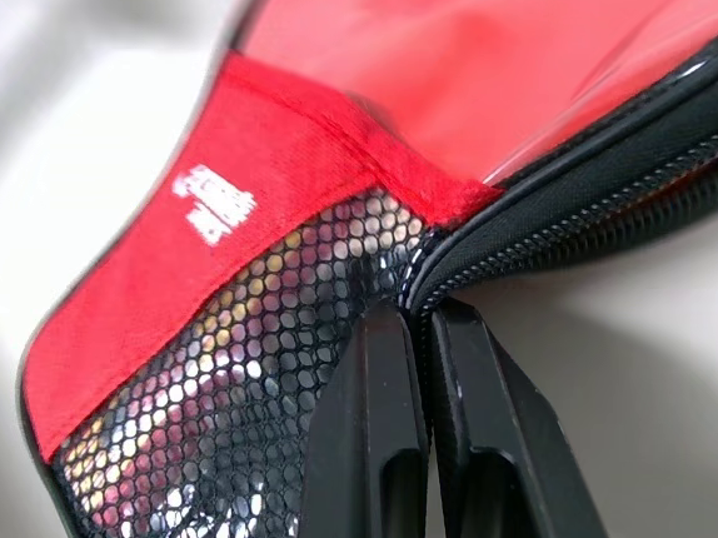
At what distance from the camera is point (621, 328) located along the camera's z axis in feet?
0.308

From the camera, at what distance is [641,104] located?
68 millimetres

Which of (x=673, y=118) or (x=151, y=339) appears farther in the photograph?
(x=151, y=339)

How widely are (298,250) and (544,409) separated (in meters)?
0.060

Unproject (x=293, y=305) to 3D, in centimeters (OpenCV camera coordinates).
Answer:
(-1.4, 0.8, 10.4)

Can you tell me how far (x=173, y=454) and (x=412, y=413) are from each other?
0.224ft

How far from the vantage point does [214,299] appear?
11.3cm

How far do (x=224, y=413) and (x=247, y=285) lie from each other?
0.091 feet

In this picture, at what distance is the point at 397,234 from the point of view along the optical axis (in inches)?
3.81

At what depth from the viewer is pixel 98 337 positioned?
0.426 feet

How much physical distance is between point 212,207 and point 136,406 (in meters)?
0.051

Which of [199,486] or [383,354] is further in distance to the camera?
[199,486]

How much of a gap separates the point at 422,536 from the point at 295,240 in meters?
0.062

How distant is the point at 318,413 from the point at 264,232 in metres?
0.055

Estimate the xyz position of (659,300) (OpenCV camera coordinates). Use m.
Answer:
(0.058, 0.006, 0.093)

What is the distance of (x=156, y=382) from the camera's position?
0.115m

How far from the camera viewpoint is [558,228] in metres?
0.077

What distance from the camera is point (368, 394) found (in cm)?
6.7

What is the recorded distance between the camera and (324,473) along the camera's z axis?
0.197 feet

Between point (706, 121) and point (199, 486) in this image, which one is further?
point (199, 486)

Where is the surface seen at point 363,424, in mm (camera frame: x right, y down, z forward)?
(1, 20, 64)
